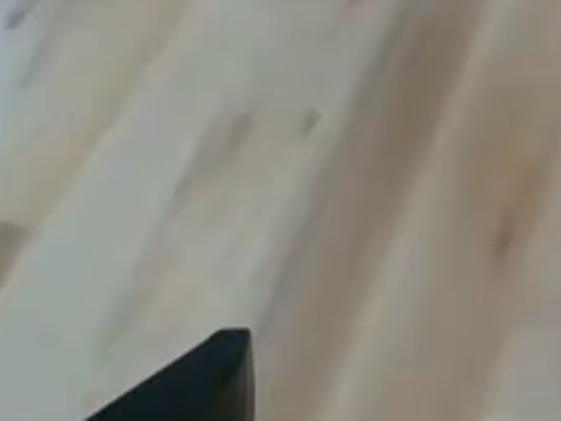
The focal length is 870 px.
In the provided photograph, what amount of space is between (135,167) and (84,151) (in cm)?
2.6

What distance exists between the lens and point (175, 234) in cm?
31.8

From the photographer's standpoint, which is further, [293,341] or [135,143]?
[135,143]

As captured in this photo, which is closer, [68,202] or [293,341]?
[293,341]

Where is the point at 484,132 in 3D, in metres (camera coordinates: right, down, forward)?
(0.076, -0.029, 0.317)

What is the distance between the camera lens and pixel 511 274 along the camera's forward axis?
278 millimetres

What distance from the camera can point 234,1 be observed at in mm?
392

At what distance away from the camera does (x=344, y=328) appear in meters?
0.280

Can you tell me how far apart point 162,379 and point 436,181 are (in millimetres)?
229

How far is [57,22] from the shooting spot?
40.8cm

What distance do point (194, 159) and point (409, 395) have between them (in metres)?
0.130

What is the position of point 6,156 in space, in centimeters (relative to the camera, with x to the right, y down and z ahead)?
(-11.0, -2.2, 36.1)

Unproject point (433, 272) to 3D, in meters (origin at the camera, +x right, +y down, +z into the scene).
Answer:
(0.051, 0.020, 0.285)

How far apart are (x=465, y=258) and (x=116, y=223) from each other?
0.129 metres

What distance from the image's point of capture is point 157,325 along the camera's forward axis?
0.971 ft

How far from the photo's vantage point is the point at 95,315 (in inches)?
11.96

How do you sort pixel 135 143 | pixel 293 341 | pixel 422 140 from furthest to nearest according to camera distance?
pixel 135 143 → pixel 422 140 → pixel 293 341

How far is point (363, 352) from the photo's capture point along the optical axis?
0.895 feet

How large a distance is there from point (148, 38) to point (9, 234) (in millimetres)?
109

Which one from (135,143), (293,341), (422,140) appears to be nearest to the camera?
(293,341)

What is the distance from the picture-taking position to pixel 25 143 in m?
0.364
